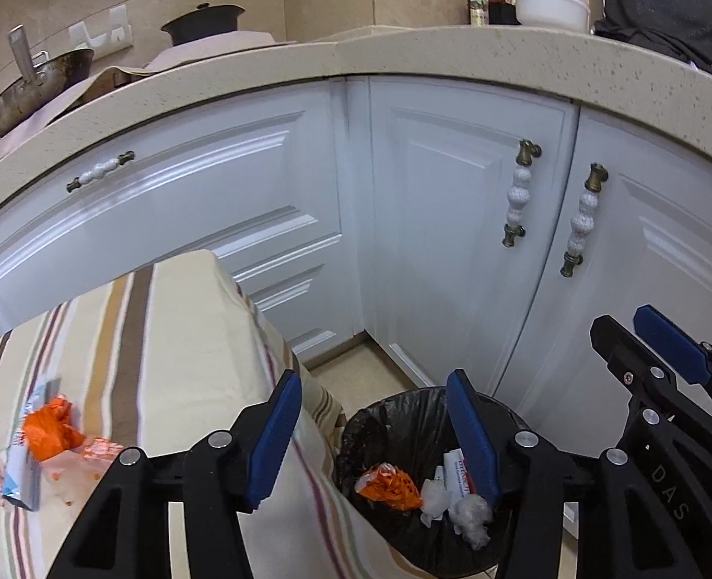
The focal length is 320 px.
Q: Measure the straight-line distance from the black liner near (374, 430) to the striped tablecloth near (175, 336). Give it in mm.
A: 292mm
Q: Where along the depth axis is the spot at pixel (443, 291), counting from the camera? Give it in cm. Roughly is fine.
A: 50cm
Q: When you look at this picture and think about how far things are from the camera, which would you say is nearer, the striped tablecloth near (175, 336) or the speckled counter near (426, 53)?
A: The striped tablecloth
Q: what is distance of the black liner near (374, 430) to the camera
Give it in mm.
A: 411mm
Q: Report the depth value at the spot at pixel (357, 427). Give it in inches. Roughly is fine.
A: 16in
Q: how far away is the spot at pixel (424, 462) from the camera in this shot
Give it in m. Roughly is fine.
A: 0.41m
